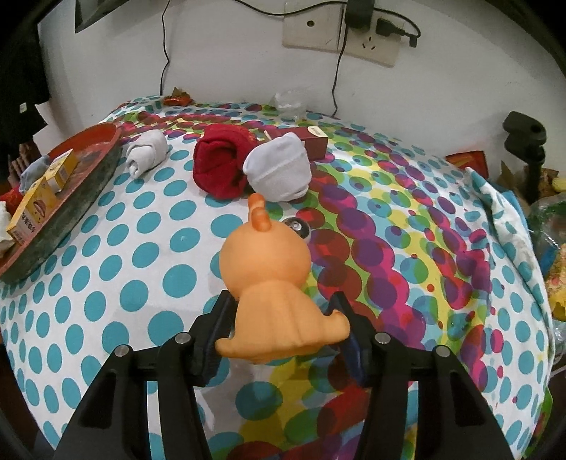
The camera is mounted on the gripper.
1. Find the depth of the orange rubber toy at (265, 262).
8.7 centimetres
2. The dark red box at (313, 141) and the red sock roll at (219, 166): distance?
9.2 centimetres
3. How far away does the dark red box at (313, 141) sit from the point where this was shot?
18.4 centimetres
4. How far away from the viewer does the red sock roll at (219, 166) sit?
14.3 centimetres
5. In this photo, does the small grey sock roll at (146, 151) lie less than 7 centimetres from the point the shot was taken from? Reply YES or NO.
NO
